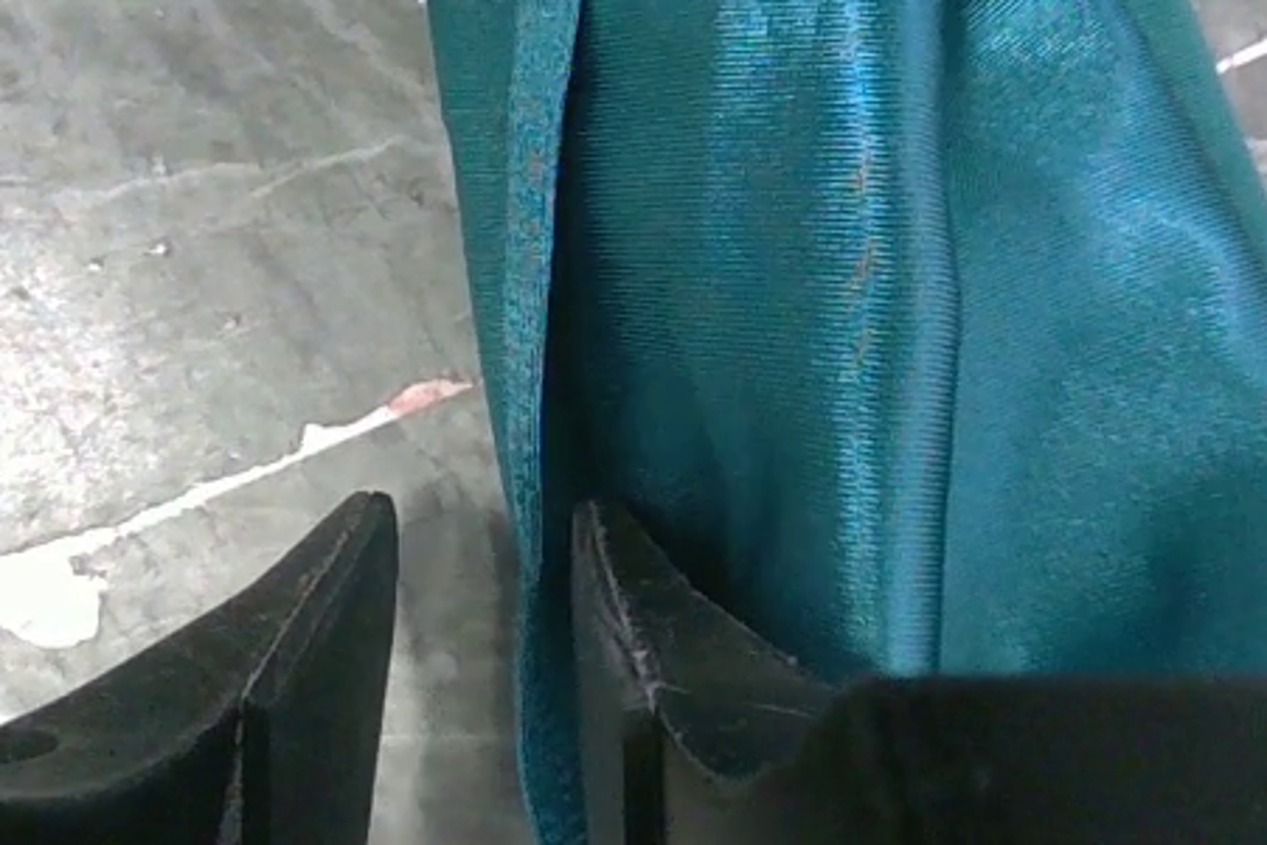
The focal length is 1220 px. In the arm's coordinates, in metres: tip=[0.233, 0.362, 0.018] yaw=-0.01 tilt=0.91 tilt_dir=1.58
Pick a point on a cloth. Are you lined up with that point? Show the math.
Cloth: pixel (891, 310)
Where the gripper would land if it went straight down: (488, 519)
Gap right in the picture: about 0.042 m
Gap up in the picture: about 0.023 m
Picture right, in the arm's axes = (cos(yaw), sin(yaw)) = (cos(-0.01), sin(-0.01)) = (1.000, -0.010)
Picture up, in the arm's axes = (-sin(yaw), cos(yaw)) = (0.010, 1.000)
Move = gap right * picture right + gap up * picture up = 0.042 * (1.000, -0.010) + 0.023 * (0.010, 1.000) = (0.042, 0.023) m
Goal = tip + move = (0.233, 0.362) + (0.042, 0.023) = (0.275, 0.385) m
Distance to move = sqrt(0.042^2 + 0.023^2) = 0.048 m
Lined up (within 0.02 m)? 0.048 >= 0.02, so no
